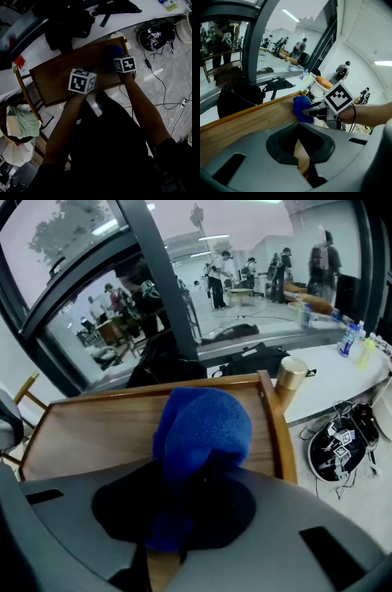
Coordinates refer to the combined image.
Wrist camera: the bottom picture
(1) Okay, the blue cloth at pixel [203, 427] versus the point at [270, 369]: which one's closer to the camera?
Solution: the blue cloth at pixel [203, 427]
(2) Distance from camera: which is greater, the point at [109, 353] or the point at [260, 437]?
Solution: the point at [109, 353]
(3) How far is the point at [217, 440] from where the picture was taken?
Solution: 7.8 cm
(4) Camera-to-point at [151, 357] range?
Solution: 52.0 cm
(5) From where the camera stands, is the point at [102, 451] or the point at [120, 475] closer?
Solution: the point at [120, 475]
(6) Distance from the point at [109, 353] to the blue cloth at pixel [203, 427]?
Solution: 157.9 cm
